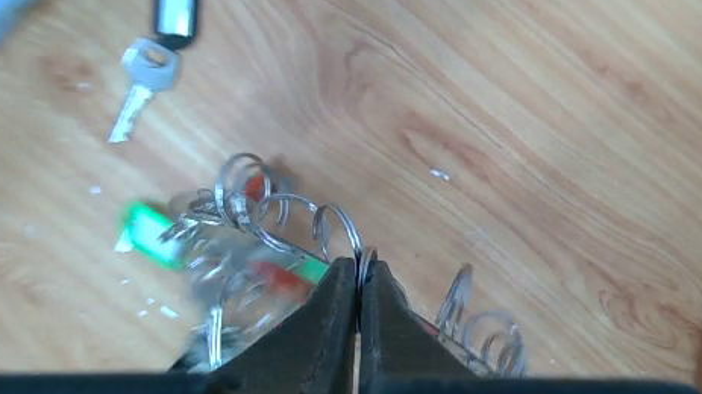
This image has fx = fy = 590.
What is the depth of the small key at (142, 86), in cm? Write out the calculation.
Real span ≈ 5.0 cm
Endpoints: (125, 140), (157, 43)
Span in the image = sqrt((157 - 125)^2 + (140 - 43)^2) = 102 px
Distance = focal length * real span / span in the image = 590 * 5.0 / 102 = 28.9 cm
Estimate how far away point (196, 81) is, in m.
0.283
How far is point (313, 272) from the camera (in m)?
0.289
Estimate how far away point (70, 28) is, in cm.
28.2
